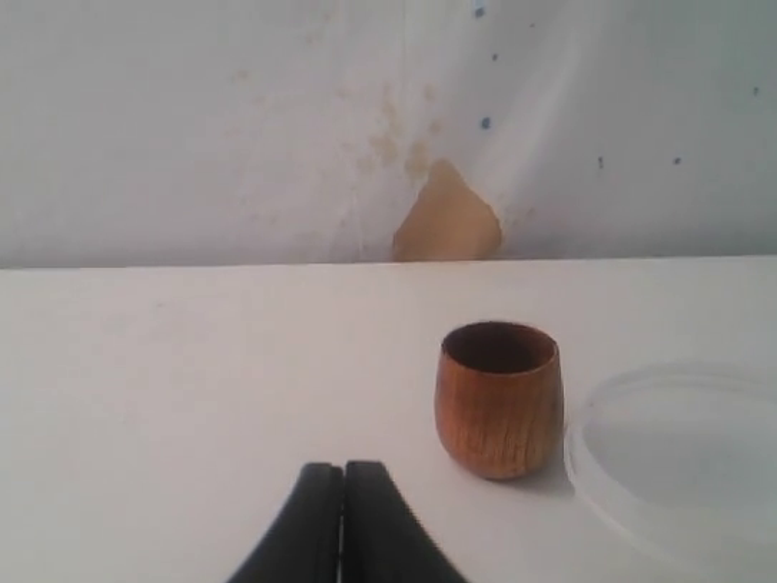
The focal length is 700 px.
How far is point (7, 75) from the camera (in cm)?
64.3
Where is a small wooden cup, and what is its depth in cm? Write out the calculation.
Position in the image: (498, 404)
Endpoints: (499, 323), (499, 479)
Size in the image = 479 - 323 = 156 px
True size ~ 9.1 cm
Distance = focal length * true size / size in the image = 700 * 9.1 / 156 = 40.8 cm
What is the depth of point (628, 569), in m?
0.358
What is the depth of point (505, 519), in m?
0.388
